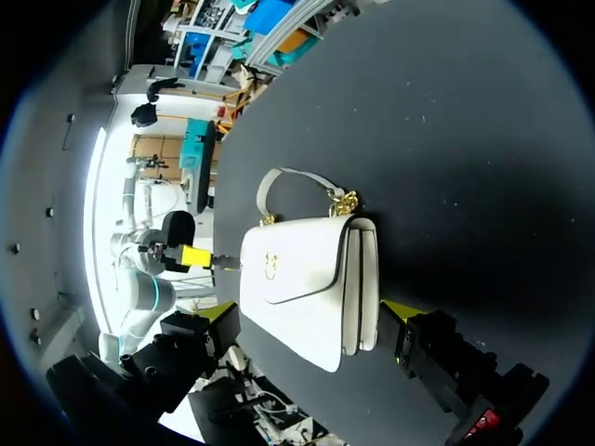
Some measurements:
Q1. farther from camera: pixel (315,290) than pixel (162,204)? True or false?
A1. false

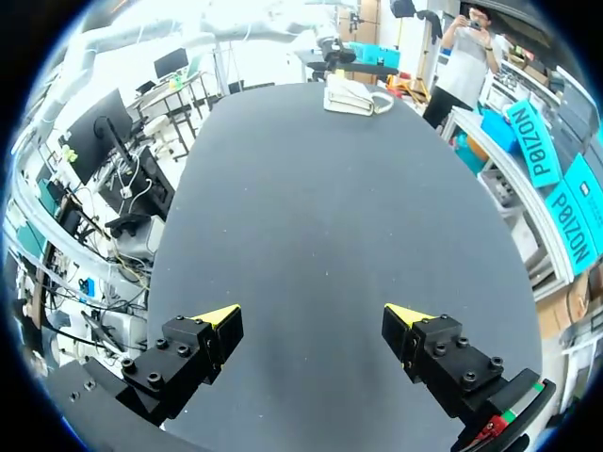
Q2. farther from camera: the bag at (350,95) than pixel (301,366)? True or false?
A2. true

